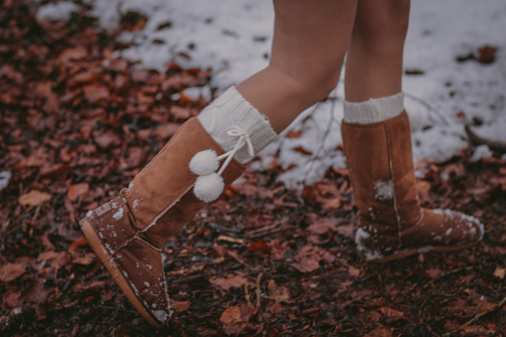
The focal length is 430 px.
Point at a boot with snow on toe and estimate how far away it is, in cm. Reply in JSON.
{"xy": [172, 198], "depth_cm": 77.7}
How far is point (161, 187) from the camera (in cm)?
77.0
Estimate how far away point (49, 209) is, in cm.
123.7
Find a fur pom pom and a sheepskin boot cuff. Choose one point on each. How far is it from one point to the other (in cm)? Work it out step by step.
Fur pom pom: at (208, 187), depth ~ 76.7 cm
Sheepskin boot cuff: at (235, 122), depth ~ 76.7 cm
Gap in the image plane ~ 12.5 cm
Depth gap = 76.7 - 76.7 = 0.0 cm
Distance = sqrt(gap in the image plane**2 + depth gap**2) = sqrt(12.5**2 + 0.0**2) = 12.5 cm
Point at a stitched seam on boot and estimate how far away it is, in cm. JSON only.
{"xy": [393, 184], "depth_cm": 97.3}
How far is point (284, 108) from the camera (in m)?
0.77
